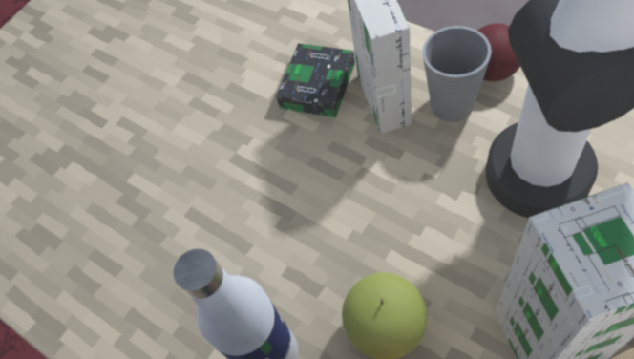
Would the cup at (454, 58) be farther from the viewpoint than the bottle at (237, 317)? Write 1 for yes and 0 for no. 1
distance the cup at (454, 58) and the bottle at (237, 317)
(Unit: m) 0.399 meters
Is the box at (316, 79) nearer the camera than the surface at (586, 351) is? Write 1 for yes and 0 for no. 0
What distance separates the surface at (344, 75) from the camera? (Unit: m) 0.725 meters
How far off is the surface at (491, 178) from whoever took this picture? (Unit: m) 0.628 meters
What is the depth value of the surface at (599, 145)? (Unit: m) 0.658 meters
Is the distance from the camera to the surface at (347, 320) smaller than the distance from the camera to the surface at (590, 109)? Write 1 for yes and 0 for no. 0
